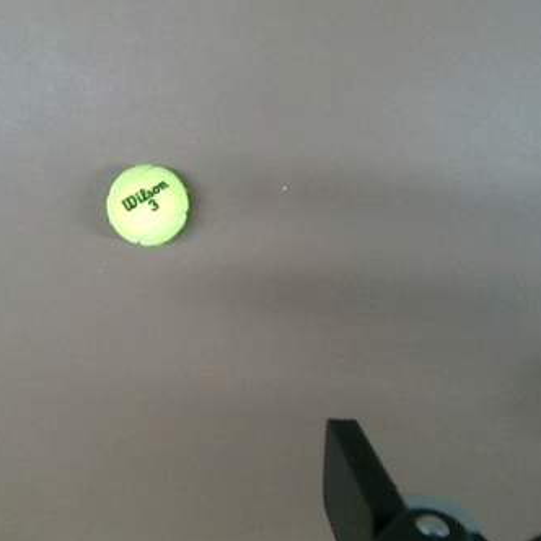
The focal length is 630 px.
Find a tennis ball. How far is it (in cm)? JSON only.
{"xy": [147, 204], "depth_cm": 51.3}
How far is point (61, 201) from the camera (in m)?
0.57
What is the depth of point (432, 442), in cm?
60.1
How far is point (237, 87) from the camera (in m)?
0.56
